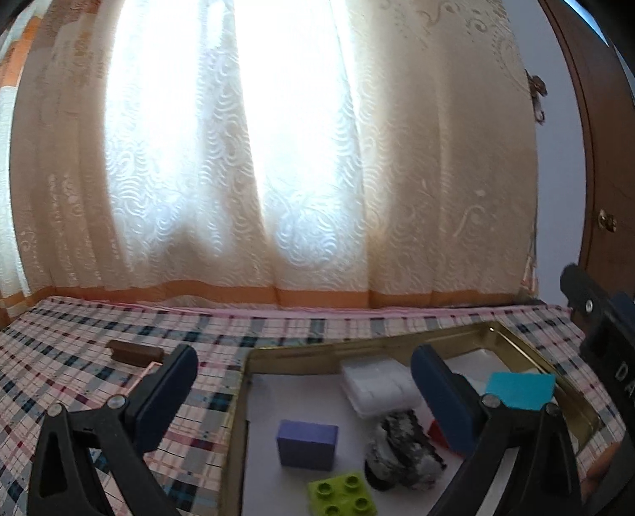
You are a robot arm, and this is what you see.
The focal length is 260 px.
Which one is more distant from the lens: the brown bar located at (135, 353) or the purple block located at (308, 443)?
The brown bar, by depth.

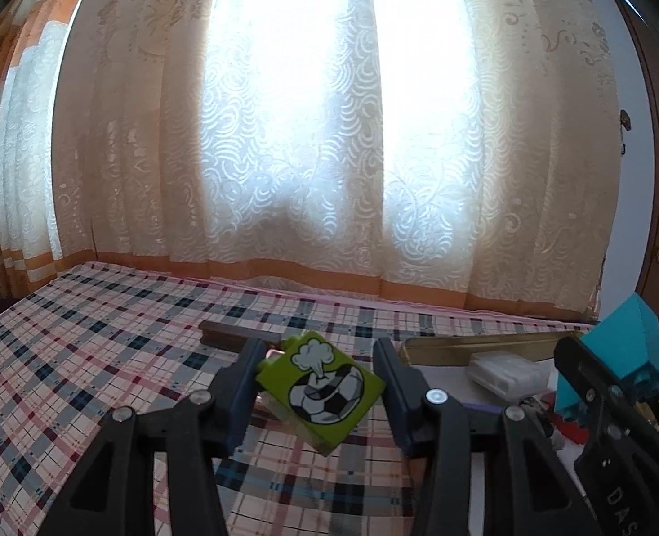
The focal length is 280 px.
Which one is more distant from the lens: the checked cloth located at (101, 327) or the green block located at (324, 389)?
The checked cloth, by depth.

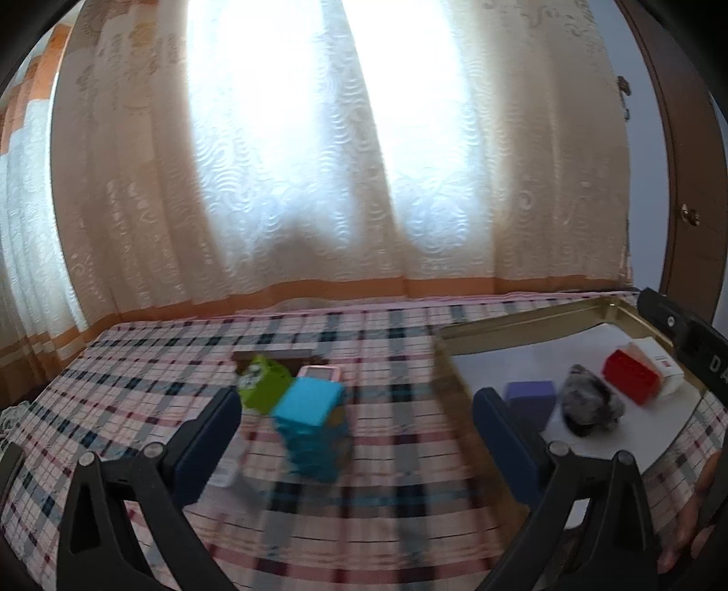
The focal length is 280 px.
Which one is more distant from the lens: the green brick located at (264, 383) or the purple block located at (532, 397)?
The green brick, by depth.

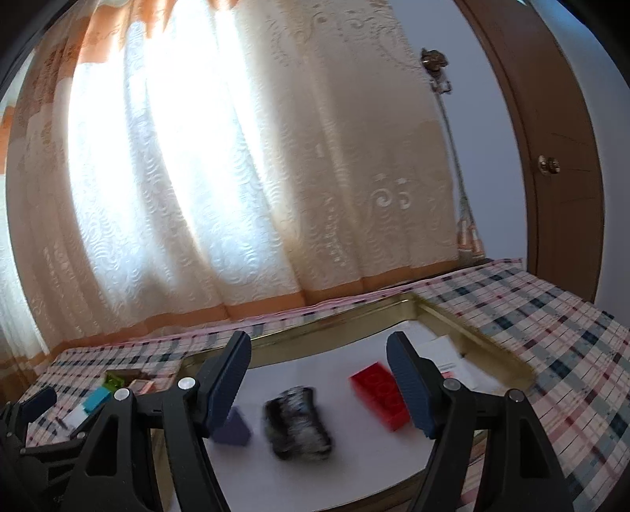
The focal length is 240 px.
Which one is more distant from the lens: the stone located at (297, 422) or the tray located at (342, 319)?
The tray, by depth.

